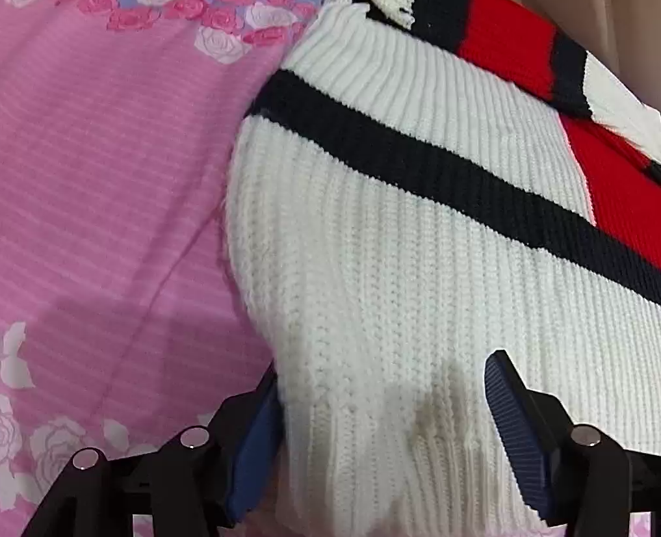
- Report the depth value at the spot at pixel [458, 298].
- ~15 cm.
- Is the spot at pixel [90, 43] farther from the camera than the spot at pixel [277, 208], or is it the other way around?
- The spot at pixel [90, 43].
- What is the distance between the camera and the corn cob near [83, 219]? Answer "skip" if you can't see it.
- skip
- Does the photo show a white knit sweater?
- Yes.
